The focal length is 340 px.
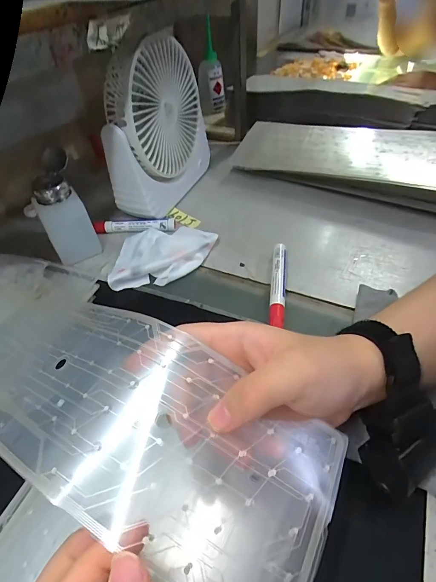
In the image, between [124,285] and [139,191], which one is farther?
[139,191]

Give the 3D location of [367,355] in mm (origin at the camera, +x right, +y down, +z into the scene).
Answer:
(95, 41, 216)

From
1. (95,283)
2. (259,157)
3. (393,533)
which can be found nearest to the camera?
(393,533)

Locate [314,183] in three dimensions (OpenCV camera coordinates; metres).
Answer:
(0.143, -0.160, 0.506)

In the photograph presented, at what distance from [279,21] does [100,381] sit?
1383 mm

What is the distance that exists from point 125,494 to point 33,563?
4.78 inches

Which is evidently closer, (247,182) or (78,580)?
(78,580)

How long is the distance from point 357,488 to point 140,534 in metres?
0.160

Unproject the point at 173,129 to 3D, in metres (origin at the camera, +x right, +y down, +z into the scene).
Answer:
(-0.062, -0.222, 0.467)

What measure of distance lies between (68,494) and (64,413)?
4.5 centimetres

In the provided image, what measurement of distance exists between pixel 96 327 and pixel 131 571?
5.90 inches

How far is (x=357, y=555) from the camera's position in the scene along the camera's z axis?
216mm

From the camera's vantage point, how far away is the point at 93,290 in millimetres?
387

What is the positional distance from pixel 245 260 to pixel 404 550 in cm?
30.7

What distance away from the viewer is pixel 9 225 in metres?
0.513

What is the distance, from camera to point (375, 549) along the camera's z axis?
216 mm

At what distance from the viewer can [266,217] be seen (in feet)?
1.603

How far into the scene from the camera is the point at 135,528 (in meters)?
0.157

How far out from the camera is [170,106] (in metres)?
0.445

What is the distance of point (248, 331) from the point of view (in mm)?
212

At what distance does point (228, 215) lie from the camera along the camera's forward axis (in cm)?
49.8

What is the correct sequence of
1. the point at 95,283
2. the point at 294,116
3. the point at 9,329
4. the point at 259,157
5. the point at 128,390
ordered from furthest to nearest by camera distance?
the point at 294,116 → the point at 259,157 → the point at 95,283 → the point at 9,329 → the point at 128,390

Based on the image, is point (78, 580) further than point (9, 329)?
No
